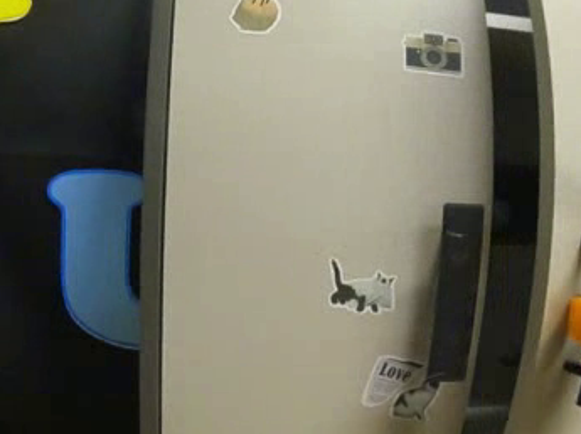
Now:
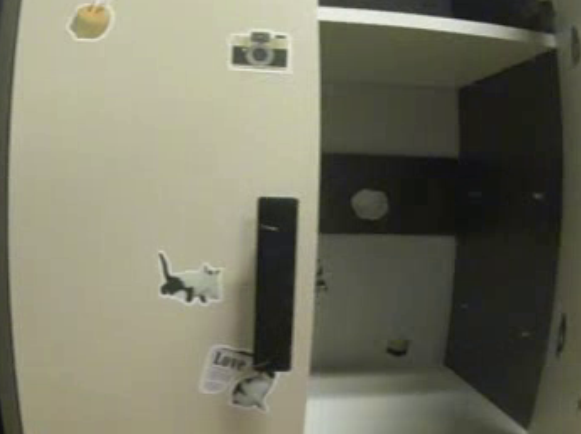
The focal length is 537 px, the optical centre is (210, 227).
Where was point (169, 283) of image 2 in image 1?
[340, 291]
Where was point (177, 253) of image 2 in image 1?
[350, 260]
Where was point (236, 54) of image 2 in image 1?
[410, 56]
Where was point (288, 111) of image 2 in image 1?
[463, 117]
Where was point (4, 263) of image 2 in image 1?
[156, 264]
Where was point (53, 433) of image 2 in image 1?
out of view
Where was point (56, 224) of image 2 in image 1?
[219, 227]
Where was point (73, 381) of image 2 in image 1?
[224, 394]
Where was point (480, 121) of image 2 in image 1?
out of view
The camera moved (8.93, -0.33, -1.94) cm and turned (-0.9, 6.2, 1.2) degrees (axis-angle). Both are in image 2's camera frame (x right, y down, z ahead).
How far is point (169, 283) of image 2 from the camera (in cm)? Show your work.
In image 1: (340, 291)
Lens distortion: too large to triangulate
Depth ~ 43.2 cm
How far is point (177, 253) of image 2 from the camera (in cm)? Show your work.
In image 1: (350, 260)
Lens distortion: small
Corrected for the turn = (350, 260) rotated by (0.9, -6.2, -1.2) degrees = (290, 249)
Parallax in x = 290 - 177 = 113 px
Pixels from centre = 290 - 210 = 80 px
Depth = (focal length * move right - pixels from centre * move ahead) / parallax = (537 * 8.93 - 80 * (-1.94)) / 113 = (4795.41 - (-155.2)) / 113 = 4950.61 / 113 = 43.8 cm
